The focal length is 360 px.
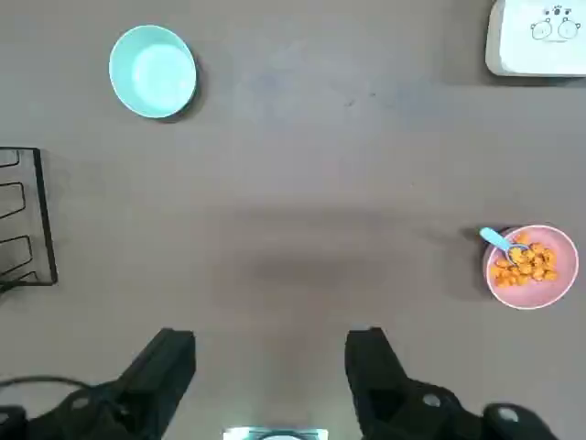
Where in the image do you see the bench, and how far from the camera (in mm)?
(293, 165), 555 mm

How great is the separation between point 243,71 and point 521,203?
1.584 feet

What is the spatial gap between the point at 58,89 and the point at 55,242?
0.803 feet

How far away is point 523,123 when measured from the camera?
53.6 centimetres

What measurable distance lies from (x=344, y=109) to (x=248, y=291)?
334mm

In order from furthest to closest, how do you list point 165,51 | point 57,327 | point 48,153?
point 57,327
point 48,153
point 165,51

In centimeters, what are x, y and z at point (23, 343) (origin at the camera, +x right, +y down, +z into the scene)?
(-49.2, 21.6, 63.4)

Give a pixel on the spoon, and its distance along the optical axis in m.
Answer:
(495, 239), 0.530 m

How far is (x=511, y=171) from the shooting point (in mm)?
554

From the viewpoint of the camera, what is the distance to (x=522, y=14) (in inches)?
17.45

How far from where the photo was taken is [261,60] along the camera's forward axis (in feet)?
1.707

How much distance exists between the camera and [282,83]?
20.76 inches

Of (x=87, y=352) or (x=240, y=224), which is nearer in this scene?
(x=240, y=224)

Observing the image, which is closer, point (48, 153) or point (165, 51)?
point (165, 51)

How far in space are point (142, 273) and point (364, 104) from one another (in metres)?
0.455

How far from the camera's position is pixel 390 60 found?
51.8 centimetres

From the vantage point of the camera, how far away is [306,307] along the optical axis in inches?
24.09

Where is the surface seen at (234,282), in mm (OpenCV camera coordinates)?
(-104, 100, 602)

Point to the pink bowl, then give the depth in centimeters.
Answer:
(533, 295), 55.9 centimeters

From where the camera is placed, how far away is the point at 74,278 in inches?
23.70
